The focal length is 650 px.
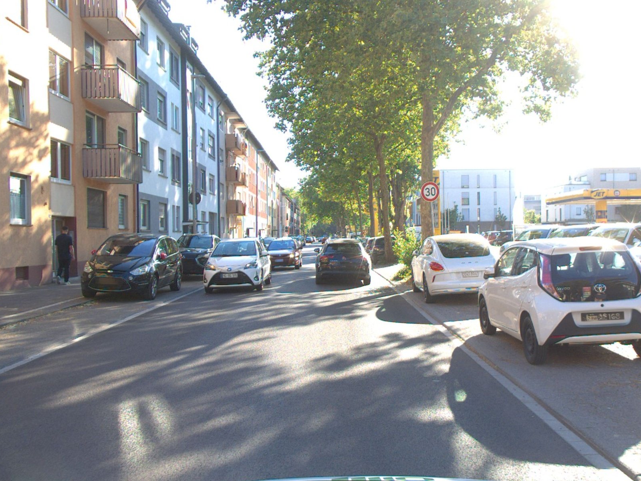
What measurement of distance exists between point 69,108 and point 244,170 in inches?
1832

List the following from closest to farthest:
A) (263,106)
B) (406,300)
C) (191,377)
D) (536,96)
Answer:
(191,377), (406,300), (536,96), (263,106)

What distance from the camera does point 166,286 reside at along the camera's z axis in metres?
20.0

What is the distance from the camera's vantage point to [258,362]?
27.5 ft

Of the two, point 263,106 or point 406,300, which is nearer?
point 406,300

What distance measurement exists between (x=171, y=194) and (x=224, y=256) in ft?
60.4

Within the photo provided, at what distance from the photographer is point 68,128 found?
75.5 feet

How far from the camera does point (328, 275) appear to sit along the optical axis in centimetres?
1979

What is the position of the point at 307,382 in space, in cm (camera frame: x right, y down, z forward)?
(-14, 151, 723)

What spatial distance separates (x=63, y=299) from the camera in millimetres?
17574

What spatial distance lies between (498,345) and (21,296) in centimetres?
1485

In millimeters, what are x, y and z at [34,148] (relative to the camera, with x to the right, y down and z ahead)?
(-8797, -2684, 20294)

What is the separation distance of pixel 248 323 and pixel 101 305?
20.0 feet

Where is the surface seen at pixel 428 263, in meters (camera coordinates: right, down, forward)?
(2.49, 0.51, 14.85)

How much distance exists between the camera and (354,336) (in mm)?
10519

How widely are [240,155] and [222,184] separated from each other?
7.55m

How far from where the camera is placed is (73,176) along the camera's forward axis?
77.2 feet

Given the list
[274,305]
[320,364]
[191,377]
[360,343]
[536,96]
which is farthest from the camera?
[536,96]

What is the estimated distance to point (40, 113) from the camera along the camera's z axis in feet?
68.1

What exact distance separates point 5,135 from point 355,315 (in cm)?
1171

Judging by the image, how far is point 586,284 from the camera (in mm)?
7654

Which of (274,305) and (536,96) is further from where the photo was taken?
(536,96)

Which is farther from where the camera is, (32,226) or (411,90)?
(32,226)
